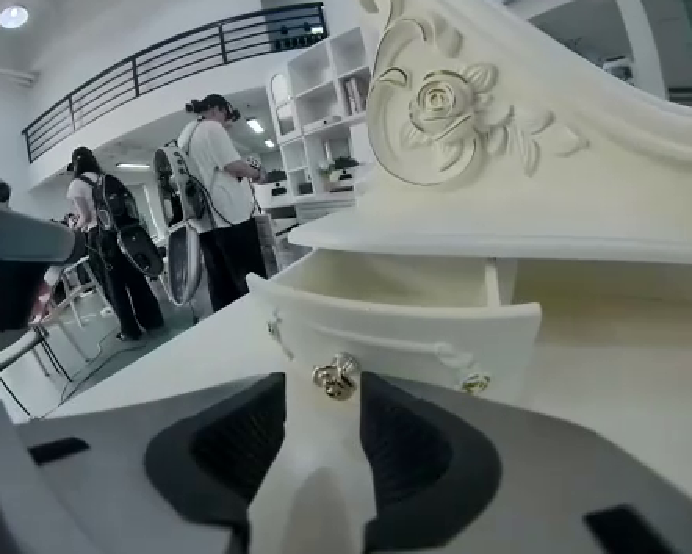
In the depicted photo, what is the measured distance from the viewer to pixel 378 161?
0.819 ft

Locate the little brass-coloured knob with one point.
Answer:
[334,373]

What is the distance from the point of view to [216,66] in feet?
7.470

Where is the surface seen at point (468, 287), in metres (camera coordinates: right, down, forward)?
(0.079, 0.007, 0.146)

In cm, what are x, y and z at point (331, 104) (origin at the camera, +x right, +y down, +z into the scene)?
(-9.2, -137.3, 159.6)

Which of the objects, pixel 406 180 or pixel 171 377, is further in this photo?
pixel 406 180

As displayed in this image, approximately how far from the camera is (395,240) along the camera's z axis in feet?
0.481

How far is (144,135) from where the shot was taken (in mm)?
2616

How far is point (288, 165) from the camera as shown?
1971 mm

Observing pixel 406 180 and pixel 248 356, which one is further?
pixel 406 180

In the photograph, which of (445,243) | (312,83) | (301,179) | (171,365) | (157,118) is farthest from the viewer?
(157,118)

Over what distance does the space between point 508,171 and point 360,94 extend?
168.0cm

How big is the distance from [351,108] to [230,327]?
175.6cm

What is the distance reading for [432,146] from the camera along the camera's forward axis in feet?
0.711

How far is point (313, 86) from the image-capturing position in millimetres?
1460

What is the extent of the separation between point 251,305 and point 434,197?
252 mm

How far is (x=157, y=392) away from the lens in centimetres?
15.6

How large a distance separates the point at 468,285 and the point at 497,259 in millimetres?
26
